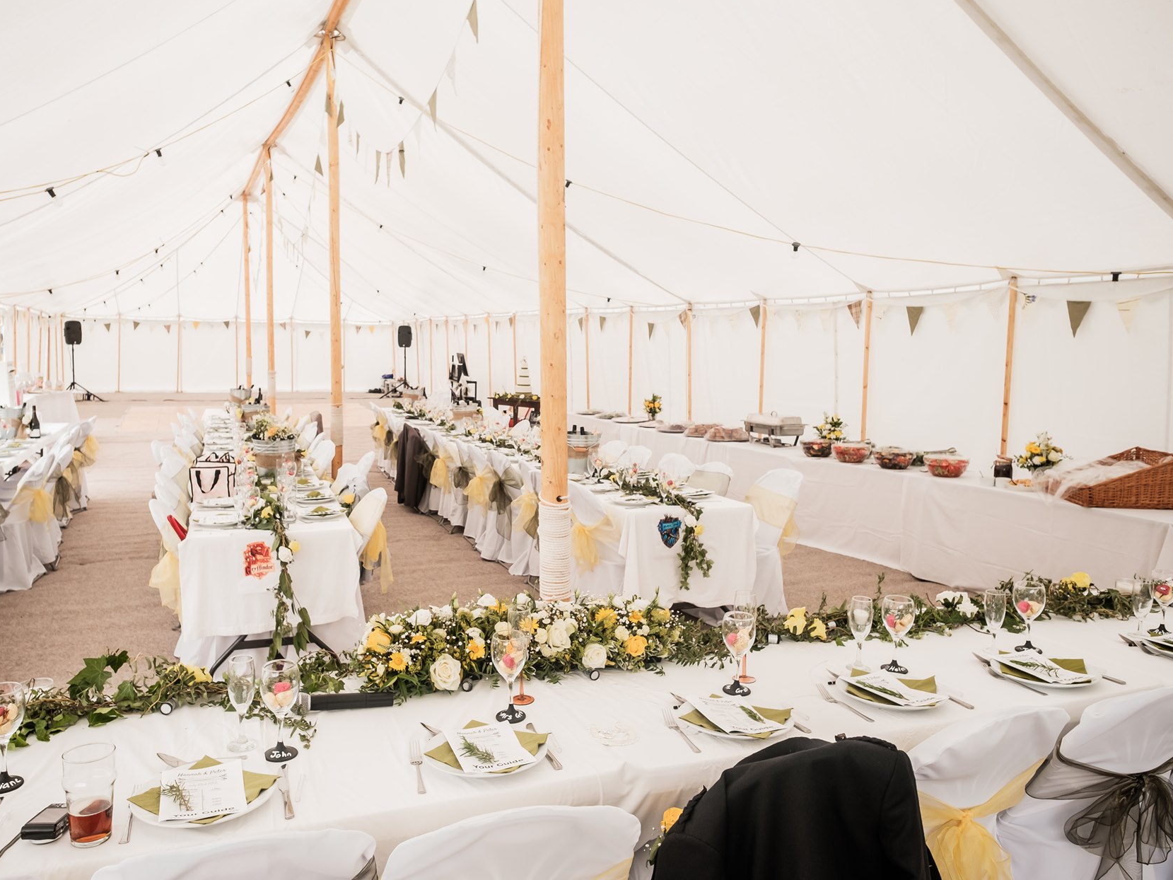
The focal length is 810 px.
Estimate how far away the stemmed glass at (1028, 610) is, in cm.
251.0
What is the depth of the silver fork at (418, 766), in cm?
181.5
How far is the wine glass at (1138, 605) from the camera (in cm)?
257.8
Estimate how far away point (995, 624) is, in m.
2.406
